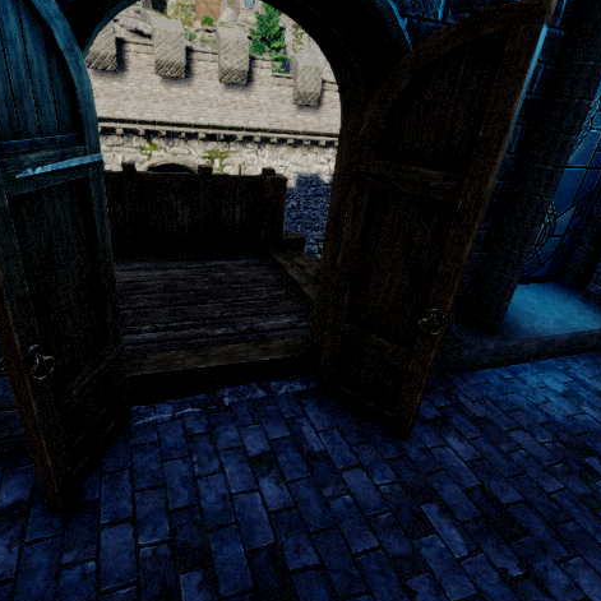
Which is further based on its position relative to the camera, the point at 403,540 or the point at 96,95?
the point at 96,95

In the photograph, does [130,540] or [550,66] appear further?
[550,66]

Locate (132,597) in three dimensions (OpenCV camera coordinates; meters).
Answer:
(-0.82, 1.45, 1.87)

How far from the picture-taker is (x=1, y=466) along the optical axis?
7.93 feet

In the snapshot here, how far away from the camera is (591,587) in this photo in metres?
2.24

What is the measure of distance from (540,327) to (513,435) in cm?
101

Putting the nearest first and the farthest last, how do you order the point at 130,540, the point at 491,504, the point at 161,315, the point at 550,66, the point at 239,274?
the point at 130,540 < the point at 491,504 < the point at 550,66 < the point at 161,315 < the point at 239,274

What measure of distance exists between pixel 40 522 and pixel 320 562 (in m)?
1.57

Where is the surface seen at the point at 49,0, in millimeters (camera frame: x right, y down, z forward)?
(-1000, -1184, 1639)

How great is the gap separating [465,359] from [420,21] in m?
2.31

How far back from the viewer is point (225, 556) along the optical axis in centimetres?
211

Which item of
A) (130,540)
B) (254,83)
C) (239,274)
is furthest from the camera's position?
(254,83)

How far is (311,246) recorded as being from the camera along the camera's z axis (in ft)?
90.1

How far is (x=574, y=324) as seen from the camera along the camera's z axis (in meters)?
3.83

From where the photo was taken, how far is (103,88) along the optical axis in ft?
62.2

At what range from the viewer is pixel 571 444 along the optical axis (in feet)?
10.8

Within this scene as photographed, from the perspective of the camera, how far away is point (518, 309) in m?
3.90

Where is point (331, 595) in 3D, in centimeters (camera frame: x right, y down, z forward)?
(15, 151, 201)

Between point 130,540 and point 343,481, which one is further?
point 343,481

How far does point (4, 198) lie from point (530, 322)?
12.8 feet

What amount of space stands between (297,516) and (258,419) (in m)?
0.86

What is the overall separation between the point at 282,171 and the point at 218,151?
394 cm

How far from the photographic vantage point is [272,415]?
10.3ft
